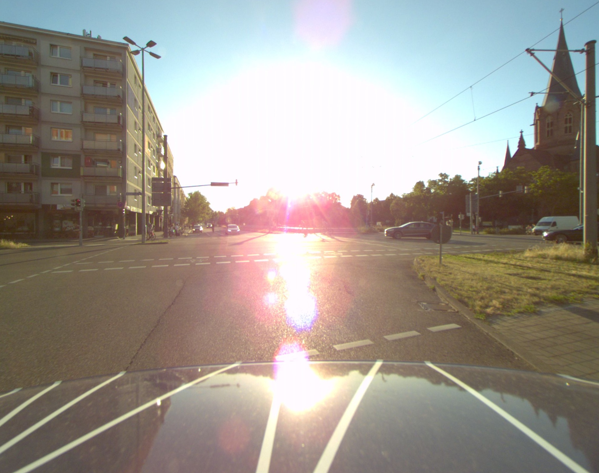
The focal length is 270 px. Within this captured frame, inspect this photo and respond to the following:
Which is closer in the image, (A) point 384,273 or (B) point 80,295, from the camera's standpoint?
(B) point 80,295

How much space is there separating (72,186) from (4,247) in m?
13.1

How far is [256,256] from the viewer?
485 inches

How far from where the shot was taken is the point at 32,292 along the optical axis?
6427mm

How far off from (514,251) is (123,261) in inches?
670

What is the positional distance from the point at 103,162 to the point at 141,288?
1300 inches

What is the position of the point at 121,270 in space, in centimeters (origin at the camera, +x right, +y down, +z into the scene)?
(-611, 115, 912)

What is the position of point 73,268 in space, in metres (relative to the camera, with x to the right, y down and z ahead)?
(-8.27, 1.15, 9.67)

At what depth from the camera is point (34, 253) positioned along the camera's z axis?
14.4 metres

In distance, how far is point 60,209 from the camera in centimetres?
2659

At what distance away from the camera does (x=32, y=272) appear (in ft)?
29.4

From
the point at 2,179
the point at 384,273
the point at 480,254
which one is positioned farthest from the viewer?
the point at 2,179

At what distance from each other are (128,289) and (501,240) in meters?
28.5

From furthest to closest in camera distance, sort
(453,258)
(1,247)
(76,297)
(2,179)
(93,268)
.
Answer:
(2,179) > (1,247) > (453,258) > (93,268) > (76,297)

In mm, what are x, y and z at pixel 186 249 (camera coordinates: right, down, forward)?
(-6383, 730, 15133)

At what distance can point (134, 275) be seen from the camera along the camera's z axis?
831 cm

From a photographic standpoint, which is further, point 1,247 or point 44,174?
point 44,174

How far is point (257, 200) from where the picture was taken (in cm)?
5226

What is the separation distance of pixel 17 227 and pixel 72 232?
9.55m

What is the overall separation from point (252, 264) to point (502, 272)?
25.7 ft

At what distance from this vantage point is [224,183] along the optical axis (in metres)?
31.7

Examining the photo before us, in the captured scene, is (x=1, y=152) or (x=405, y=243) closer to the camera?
(x=405, y=243)

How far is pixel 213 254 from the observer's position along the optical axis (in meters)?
13.1
